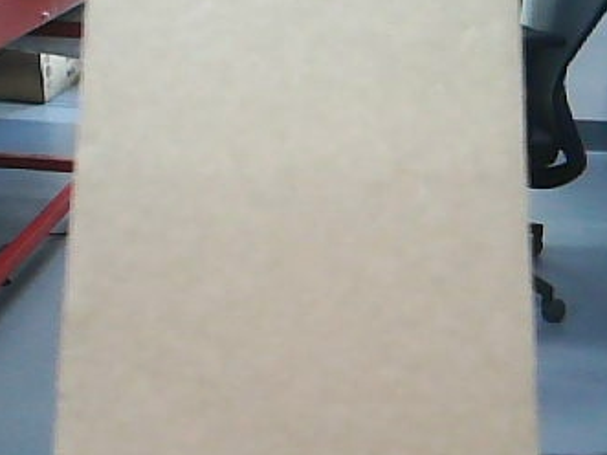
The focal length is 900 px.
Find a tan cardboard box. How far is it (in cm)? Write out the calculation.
Location: (294, 301)
Edge pixels: (65, 300), (530, 300)
Size in pixels = 530 - 65 = 465 px
True size ≈ 4.3 cm
Depth = focal length * true size / size in pixels = 900 * 4.3 / 465 = 8.3 cm
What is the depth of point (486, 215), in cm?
8.4
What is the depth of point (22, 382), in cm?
205.7
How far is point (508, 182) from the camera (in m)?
0.085
